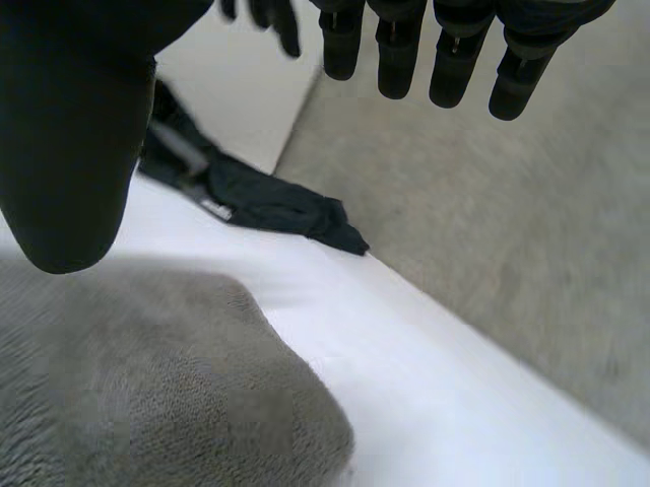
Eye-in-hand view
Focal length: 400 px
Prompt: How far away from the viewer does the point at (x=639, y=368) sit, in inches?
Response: 21.1 in

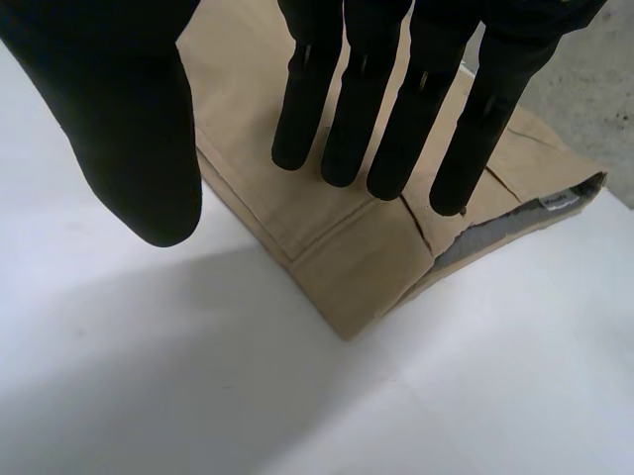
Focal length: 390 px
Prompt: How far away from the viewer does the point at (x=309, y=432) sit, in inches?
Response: 5.1 in

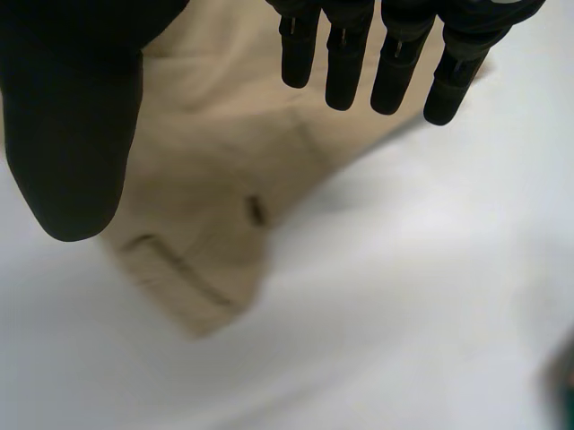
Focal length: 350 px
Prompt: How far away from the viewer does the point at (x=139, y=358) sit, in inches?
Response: 8.4 in

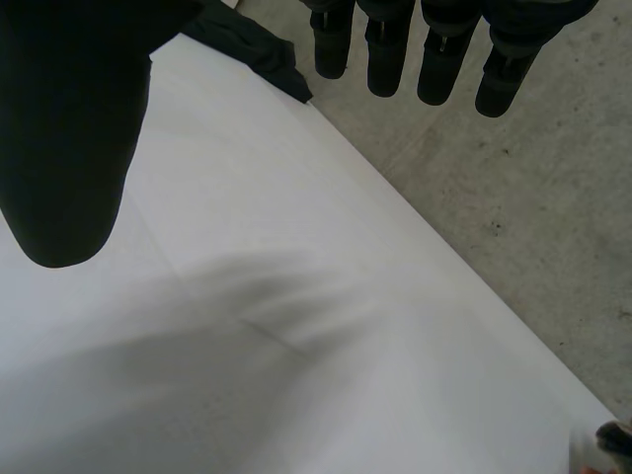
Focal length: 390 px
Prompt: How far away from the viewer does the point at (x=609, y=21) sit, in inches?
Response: 21.0 in

